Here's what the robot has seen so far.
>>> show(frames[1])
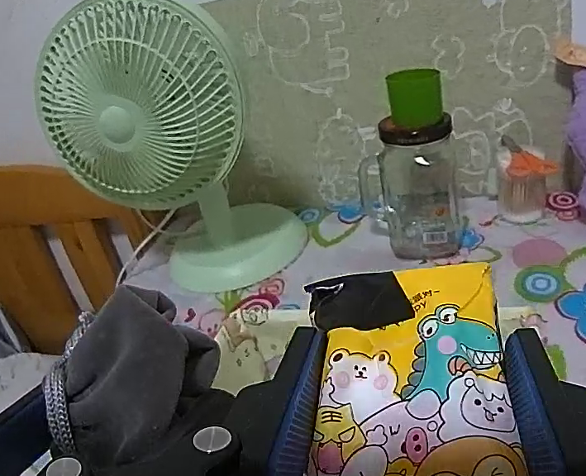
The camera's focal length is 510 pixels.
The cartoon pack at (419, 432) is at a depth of 9.4 cm.
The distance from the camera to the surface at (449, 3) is 50.0 cm.
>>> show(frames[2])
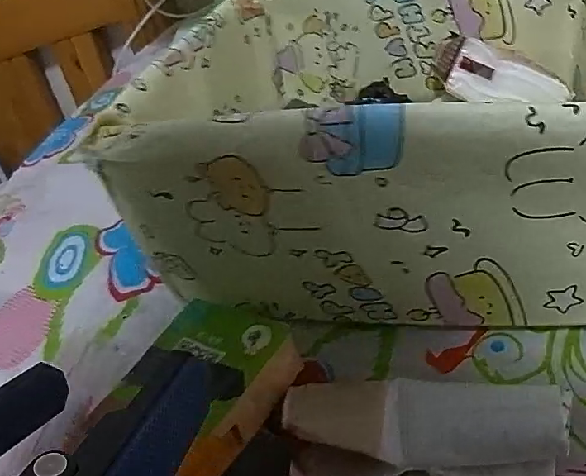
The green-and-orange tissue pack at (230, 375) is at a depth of 15.5 cm.
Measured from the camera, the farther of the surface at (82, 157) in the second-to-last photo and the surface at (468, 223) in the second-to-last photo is the surface at (468, 223) in the second-to-last photo.
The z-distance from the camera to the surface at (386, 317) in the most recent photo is 18.4 cm.
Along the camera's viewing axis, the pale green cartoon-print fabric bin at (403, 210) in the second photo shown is 14.4 cm out.
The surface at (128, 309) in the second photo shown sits 24.3 cm from the camera.
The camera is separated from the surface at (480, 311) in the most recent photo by 16.8 cm.
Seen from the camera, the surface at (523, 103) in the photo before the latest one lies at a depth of 53.0 cm.
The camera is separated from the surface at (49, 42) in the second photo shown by 69.8 cm.
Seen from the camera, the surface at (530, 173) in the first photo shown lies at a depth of 45.8 cm.
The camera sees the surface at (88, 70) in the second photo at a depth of 71.7 cm.
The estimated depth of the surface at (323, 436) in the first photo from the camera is 10.3 cm.
